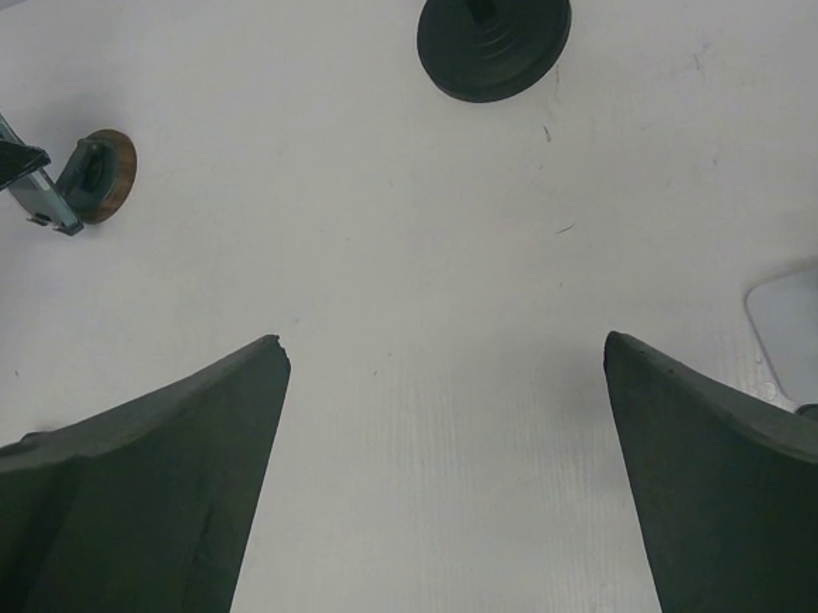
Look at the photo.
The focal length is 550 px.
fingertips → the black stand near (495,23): 0.304 metres.
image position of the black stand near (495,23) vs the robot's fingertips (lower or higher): Higher.
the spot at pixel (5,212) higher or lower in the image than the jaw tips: Higher.
